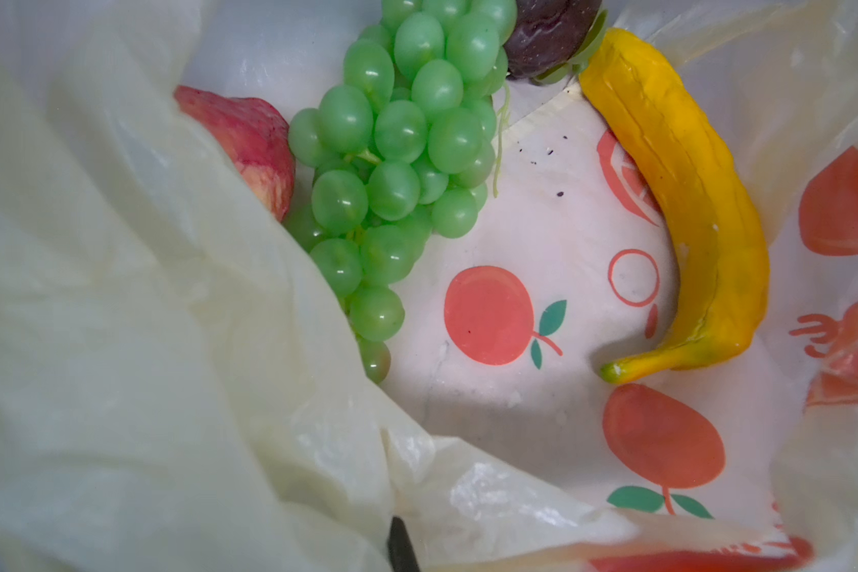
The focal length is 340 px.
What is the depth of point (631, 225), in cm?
18.4
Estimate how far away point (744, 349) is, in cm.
14.4
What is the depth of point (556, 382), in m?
0.154
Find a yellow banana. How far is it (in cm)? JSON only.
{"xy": [663, 130], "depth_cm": 16.6}
